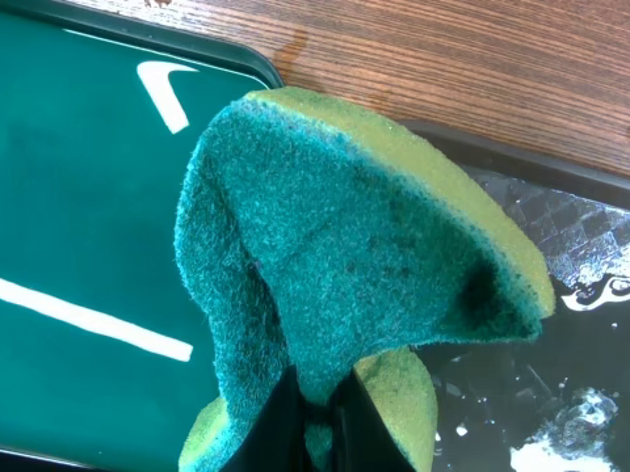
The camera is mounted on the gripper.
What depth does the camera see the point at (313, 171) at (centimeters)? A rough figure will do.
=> 7
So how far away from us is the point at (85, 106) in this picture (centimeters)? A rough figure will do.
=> 21
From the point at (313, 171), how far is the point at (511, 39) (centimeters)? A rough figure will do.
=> 18
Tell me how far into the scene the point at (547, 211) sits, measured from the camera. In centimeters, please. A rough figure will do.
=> 22
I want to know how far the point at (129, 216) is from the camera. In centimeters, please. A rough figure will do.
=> 22
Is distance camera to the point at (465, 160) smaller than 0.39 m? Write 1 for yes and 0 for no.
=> 1
